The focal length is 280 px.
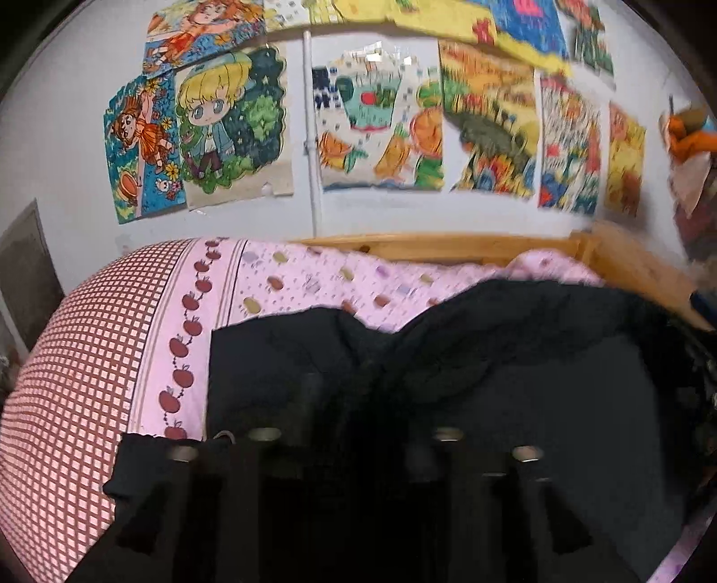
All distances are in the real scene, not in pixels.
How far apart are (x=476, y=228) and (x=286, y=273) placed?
1.568 feet

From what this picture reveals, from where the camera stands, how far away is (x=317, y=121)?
1.458 feet

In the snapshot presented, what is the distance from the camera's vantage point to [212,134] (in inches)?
16.93

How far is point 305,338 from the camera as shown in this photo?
0.219m

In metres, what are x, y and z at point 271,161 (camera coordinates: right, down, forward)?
(-0.167, -0.303, 0.481)

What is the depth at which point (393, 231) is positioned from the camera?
1.913 ft

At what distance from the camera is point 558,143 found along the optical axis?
1.487ft

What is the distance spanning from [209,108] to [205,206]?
0.735ft

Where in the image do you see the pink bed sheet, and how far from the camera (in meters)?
[314, 278], 0.324 meters

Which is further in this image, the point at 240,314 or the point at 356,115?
the point at 356,115

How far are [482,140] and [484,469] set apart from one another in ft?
2.069

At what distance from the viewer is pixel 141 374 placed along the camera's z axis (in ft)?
0.566

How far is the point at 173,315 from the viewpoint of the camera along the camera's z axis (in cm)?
21.8

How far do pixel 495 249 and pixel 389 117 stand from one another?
358 mm

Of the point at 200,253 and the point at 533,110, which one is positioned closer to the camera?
the point at 200,253

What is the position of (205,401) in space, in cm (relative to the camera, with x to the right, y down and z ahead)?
(-12.1, 7.3, 19.2)

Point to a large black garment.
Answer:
[516, 381]

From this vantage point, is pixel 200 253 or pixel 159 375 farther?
pixel 200 253

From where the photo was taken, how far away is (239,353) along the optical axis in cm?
20.4

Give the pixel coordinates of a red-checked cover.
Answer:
(72, 381)
